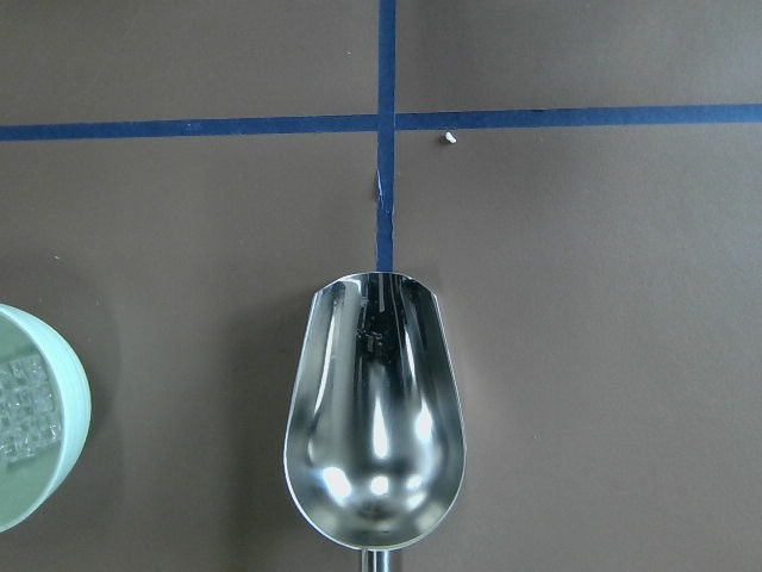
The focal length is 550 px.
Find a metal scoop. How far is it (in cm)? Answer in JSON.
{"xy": [374, 452], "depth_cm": 30.6}
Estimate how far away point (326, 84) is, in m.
0.333
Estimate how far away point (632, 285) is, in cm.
31.6
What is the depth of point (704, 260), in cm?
31.1
